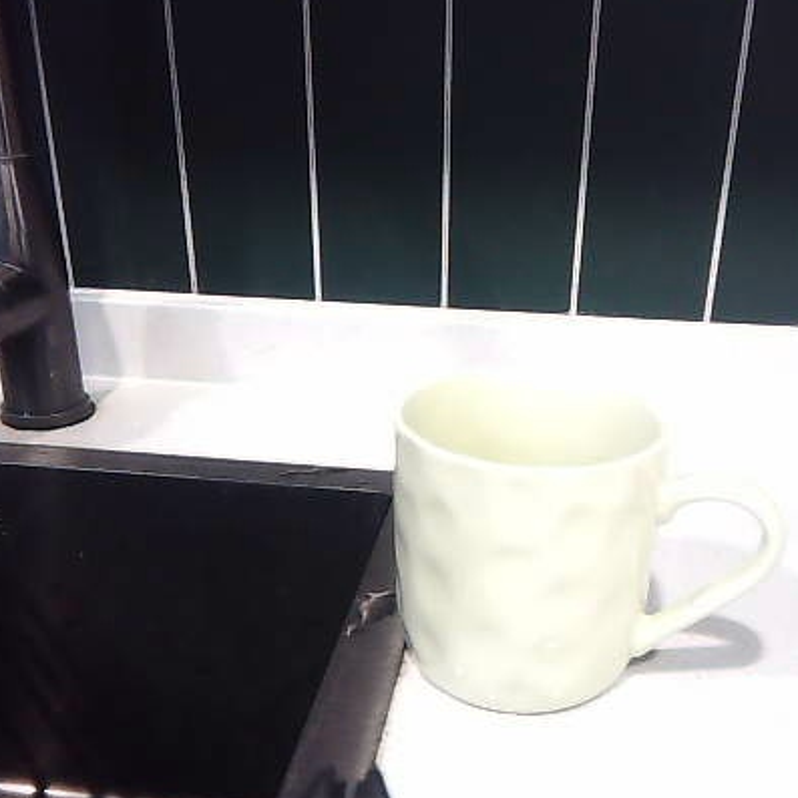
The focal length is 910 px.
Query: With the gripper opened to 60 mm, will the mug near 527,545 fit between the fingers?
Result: no
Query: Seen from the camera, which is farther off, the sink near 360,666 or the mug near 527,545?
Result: sink
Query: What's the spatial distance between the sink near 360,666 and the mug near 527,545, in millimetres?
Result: 85
